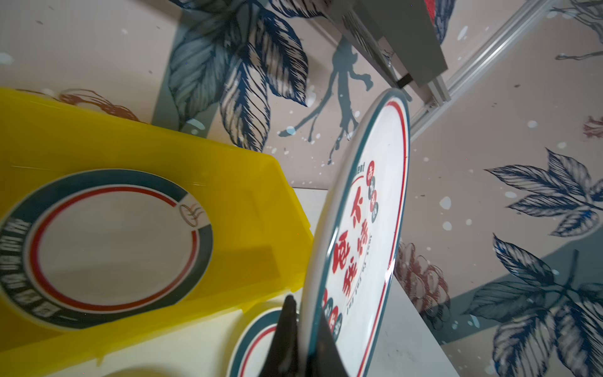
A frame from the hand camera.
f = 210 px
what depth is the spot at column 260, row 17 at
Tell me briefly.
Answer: 11.4 inches from the camera.
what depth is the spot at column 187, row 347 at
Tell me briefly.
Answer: 9.7 inches from the camera.
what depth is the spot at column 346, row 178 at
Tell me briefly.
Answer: 2.8 inches from the camera.
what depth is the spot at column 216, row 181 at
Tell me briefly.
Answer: 16.1 inches from the camera.
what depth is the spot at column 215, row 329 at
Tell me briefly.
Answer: 10.8 inches from the camera.
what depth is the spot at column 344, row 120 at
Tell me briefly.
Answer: 21.1 inches from the camera.
